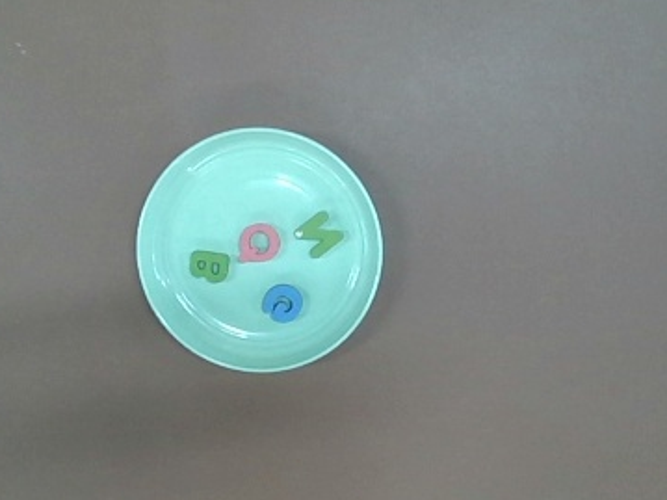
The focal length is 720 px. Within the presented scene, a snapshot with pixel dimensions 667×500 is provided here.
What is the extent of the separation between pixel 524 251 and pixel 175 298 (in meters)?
0.29

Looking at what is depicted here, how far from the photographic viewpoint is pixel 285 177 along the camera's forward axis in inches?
23.45

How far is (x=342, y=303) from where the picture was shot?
60.3cm

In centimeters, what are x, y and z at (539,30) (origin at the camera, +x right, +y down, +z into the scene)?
(16.5, -17.5, 58.2)

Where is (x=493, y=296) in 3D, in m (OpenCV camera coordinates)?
(0.135, 0.040, 0.605)

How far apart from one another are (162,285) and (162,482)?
180 mm

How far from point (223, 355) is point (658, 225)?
0.38m

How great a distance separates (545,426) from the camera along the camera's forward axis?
61.6 cm

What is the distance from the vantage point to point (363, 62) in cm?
58.7

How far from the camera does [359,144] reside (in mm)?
594

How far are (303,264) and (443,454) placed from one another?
0.21 metres

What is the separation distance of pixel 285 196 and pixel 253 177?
0.03 meters

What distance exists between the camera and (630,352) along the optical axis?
60.8 centimetres

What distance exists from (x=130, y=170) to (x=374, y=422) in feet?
0.97

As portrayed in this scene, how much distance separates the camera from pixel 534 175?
0.59m

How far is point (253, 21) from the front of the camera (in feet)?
1.92

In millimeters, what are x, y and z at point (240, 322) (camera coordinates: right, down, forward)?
(-78, 62, 607)

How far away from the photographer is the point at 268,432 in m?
0.62
